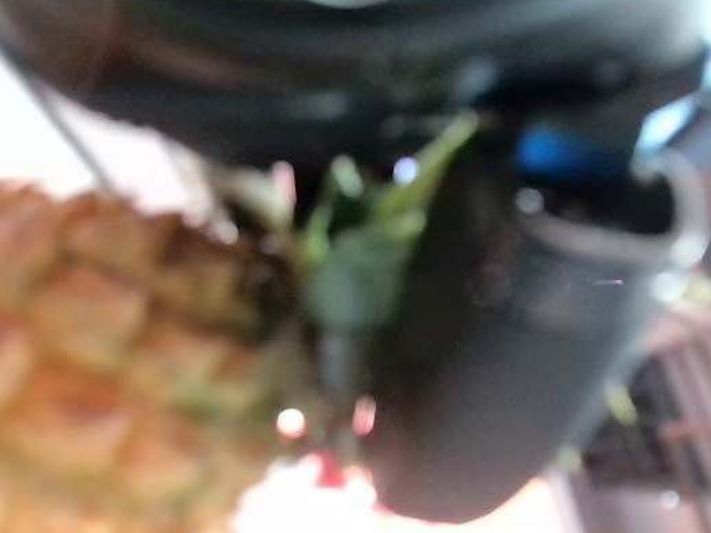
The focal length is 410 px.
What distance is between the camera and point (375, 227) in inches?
2.57

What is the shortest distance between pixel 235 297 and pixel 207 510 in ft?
0.12

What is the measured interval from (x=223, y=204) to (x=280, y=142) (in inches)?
0.99

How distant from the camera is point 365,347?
6.8 cm

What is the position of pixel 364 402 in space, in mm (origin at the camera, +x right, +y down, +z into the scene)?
(1, 24, 70)

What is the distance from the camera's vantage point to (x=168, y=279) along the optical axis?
0.216ft

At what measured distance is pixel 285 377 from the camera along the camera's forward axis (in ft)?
0.24

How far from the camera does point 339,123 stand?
0.06 metres

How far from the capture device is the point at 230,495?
68 millimetres

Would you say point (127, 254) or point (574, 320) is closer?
point (574, 320)

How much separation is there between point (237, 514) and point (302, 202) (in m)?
0.06

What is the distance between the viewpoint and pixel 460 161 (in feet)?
0.16

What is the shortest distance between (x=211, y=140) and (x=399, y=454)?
0.05 meters

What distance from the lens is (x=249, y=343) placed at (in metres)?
0.07

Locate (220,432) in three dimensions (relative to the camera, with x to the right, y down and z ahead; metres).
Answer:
(-0.023, 0.028, 0.067)

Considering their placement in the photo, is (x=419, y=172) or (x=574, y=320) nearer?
(x=574, y=320)

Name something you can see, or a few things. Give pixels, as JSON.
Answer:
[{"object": "fruit", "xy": [56, 383]}]
